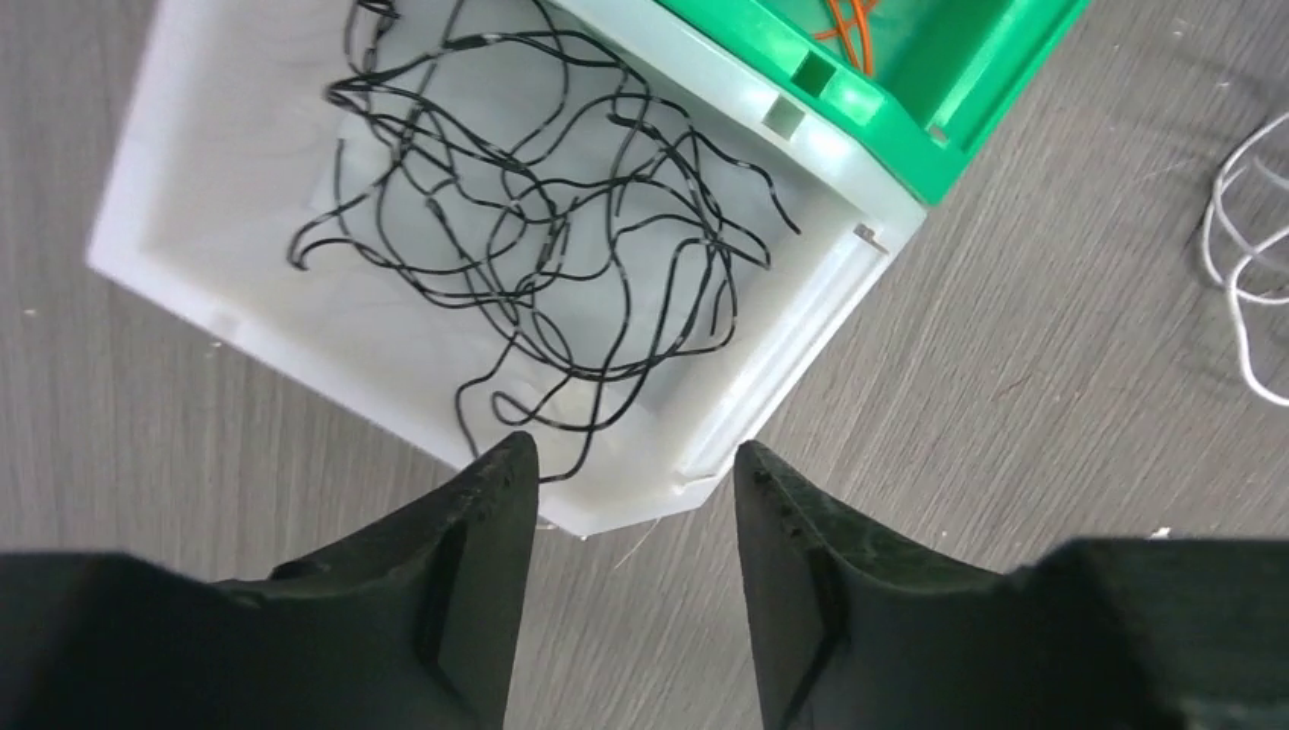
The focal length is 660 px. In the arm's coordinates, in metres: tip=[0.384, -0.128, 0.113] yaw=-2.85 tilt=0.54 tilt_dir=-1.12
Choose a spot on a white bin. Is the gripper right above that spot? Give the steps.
White bin: at (225, 152)
Where the gripper would land: (659, 336)
Error right in the image: about -0.104 m
Error up in the image: about 0.064 m
Image right, in the arm's axes = (cos(yaw), sin(yaw)) = (cos(-2.85), sin(-2.85)) = (-0.958, -0.287)
Image up, in the arm's axes = (-sin(yaw), cos(yaw)) = (0.287, -0.958)
Move = error right * image right + error up * image up = -0.104 * (-0.958, -0.287) + 0.064 * (0.287, -0.958) = (0.118, -0.031) m
New position = tip + move = (0.384, -0.128) + (0.118, -0.031) = (0.502, -0.159) m
Length of the move = sqrt(0.118^2 + (-0.031)^2) = 0.122 m
Lined up (within 0.02 m)? 0.122 >= 0.02, so no
